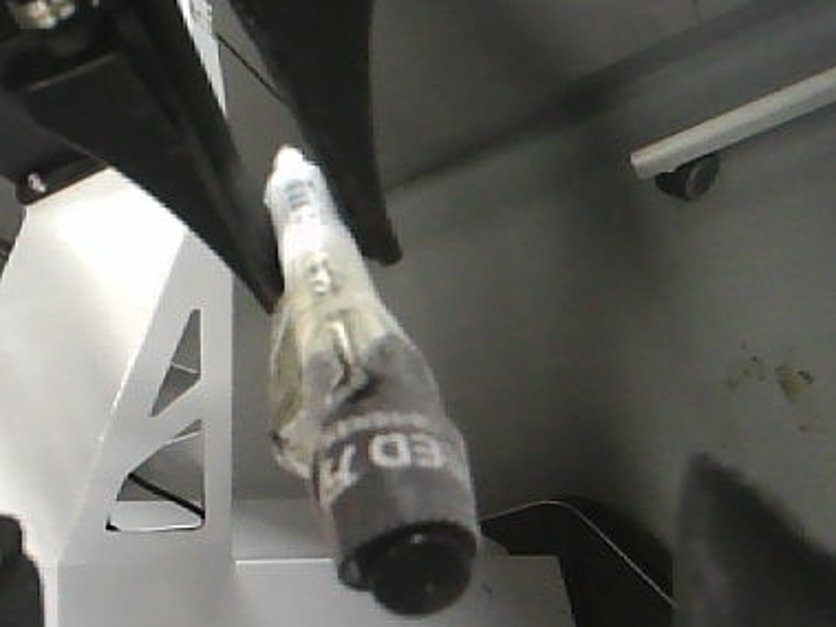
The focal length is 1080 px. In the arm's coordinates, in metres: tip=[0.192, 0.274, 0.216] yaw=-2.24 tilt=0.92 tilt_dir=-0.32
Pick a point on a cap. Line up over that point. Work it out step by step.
Cap: at (411, 568)
Where the gripper would land: (411, 605)
Offset right in the picture: about 0.000 m
Offset up in the picture: about 0.004 m
Picture right, in the arm's axes = (cos(yaw), sin(yaw)) = (cos(-2.24), sin(-2.24)) = (-0.620, -0.784)
Picture up, in the arm's axes = (-sin(yaw), cos(yaw)) = (0.784, -0.620)
Move = offset right * picture right + offset up * picture up = 0.000 * (-0.620, -0.784) + 0.004 * (0.784, -0.620) = (0.003, -0.002) m
Goal = tip + move = (0.192, 0.274) + (0.003, -0.002) = (0.195, 0.272) m
Length of the move = sqrt(0.003^2 + (-0.002)^2) = 0.004 m
Already lined up (within 0.02 m)? 0.004 < 0.02, so yes
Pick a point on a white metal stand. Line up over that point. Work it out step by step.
White metal stand: at (155, 424)
Where the gripper would land: (411, 605)
Offset right in the picture: about -0.246 m
Offset up in the picture: about 0.159 m
Picture right, in the arm's axes = (cos(yaw), sin(yaw)) = (cos(-2.24), sin(-2.24)) = (-0.620, -0.784)
Picture up, in the arm's axes = (-sin(yaw), cos(yaw)) = (0.784, -0.620)
Move = offset right * picture right + offset up * picture up = -0.246 * (-0.620, -0.784) + 0.159 * (0.784, -0.620) = (0.277, 0.094) m
Goal = tip + move = (0.192, 0.274) + (0.277, 0.094) = (0.469, 0.368) m
Length of the move = sqrt(0.277^2 + 0.094^2) = 0.293 m
Already lined up (within 0.02 m)? 0.293 >= 0.02, so no
